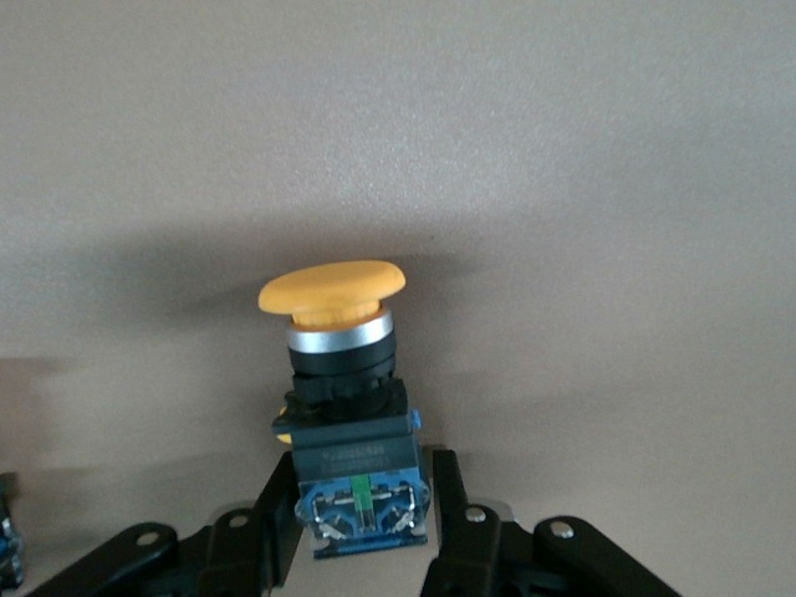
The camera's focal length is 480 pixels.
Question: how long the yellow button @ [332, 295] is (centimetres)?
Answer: It measures roughly 4 cm.

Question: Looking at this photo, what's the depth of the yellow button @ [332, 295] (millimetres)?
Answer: Close to 131 mm.

